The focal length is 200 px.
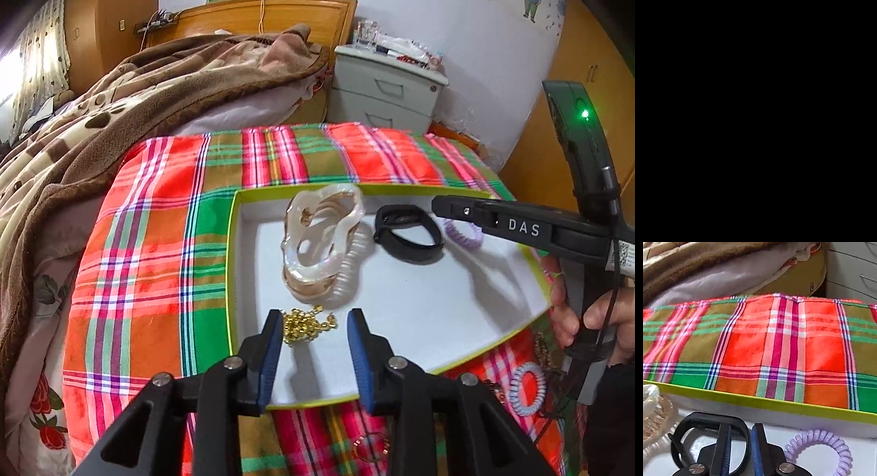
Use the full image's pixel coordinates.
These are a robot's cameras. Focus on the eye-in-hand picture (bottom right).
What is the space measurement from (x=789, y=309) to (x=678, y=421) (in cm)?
17.9

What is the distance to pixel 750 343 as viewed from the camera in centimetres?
21.0

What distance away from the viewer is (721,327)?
231 millimetres

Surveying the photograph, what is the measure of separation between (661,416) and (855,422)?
0.514 ft

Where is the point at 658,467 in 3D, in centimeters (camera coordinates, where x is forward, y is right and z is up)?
(13.4, -8.5, -9.1)

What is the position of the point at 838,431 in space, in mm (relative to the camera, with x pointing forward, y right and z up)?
(135, 60, -52)

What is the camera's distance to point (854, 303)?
248 millimetres

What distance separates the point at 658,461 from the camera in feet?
0.452

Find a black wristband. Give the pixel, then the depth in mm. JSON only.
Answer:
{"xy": [709, 425], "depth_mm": 143}

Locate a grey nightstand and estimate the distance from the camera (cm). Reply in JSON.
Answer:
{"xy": [876, 256], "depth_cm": 54.7}

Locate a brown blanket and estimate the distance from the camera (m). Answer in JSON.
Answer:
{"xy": [643, 270], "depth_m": 0.416}

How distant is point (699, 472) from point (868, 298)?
812mm

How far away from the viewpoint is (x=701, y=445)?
0.482 ft

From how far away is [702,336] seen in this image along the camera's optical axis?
0.743ft

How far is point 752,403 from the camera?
14.1 centimetres

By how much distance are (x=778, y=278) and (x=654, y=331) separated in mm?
458

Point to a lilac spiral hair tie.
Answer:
(822,447)

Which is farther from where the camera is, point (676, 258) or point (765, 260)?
point (765, 260)

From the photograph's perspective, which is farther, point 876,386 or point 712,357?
point 712,357

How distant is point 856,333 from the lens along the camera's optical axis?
21.0cm

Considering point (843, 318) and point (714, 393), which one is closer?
point (714, 393)
